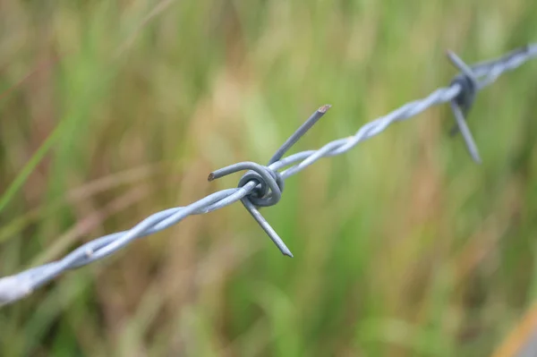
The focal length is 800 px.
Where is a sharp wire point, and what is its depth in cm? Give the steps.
Position in the image: (299, 133)
Endpoints: (268, 164), (328, 104)
Size in pixels = √((328 - 268)² + (164 - 104)²) = 85 px
Physical size ≈ 1.5 cm
Depth = focal length · physical size / size in pixels = 800 · 1.5 / 85 = 14.1 cm
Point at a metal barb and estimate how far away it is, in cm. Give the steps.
Position in the image: (464, 104)
Endpoints: (457, 55), (476, 163)
Size in pixels = √((476 - 457)² + (163 - 55)²) = 110 px
Physical size ≈ 2.9 cm
Depth = focal length · physical size / size in pixels = 800 · 2.9 / 110 = 21.1 cm
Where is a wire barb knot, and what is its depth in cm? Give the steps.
Position in the image: (268, 181)
Endpoints: (251, 215), (327, 104)
Size in pixels = √((327 - 251)² + (215 - 104)²) = 135 px
Physical size ≈ 2.4 cm
Depth = focal length · physical size / size in pixels = 800 · 2.4 / 135 = 14.2 cm
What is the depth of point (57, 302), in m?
0.25
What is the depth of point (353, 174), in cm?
26.6
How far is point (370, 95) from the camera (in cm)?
28.4
